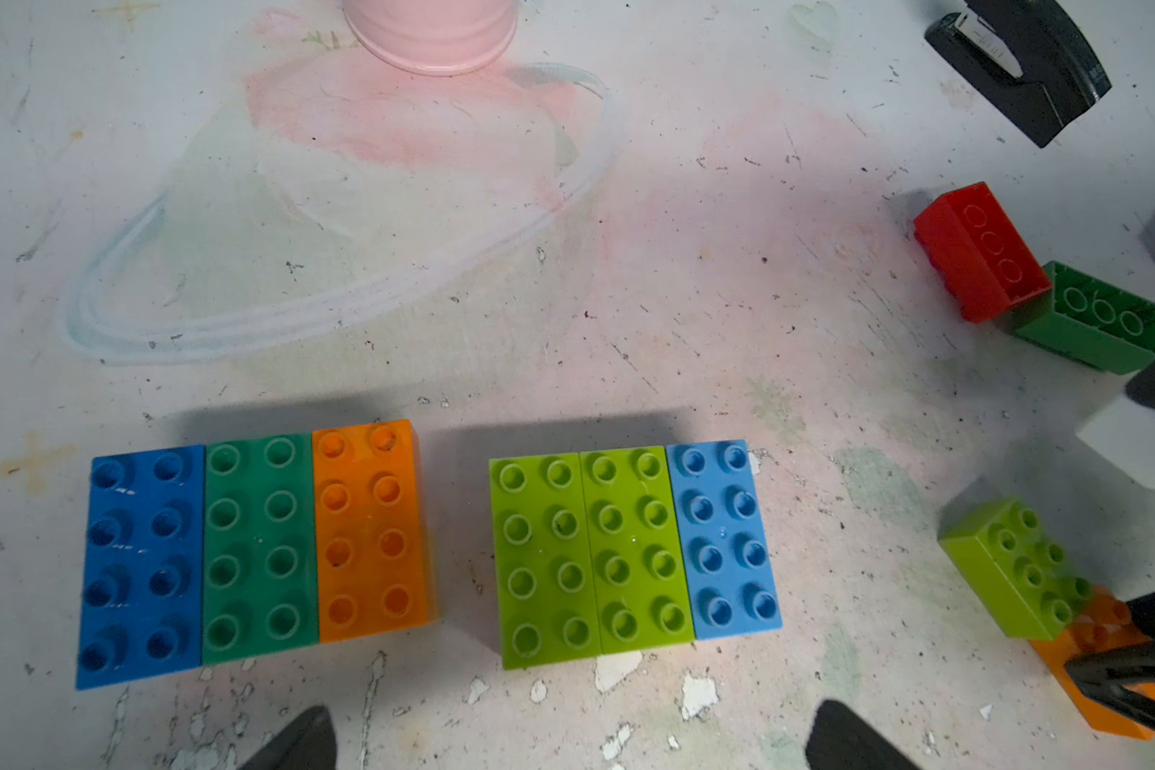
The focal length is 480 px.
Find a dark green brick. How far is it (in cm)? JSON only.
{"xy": [1095, 315], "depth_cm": 24.6}
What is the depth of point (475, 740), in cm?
17.8
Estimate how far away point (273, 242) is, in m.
0.220
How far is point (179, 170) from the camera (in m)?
0.224
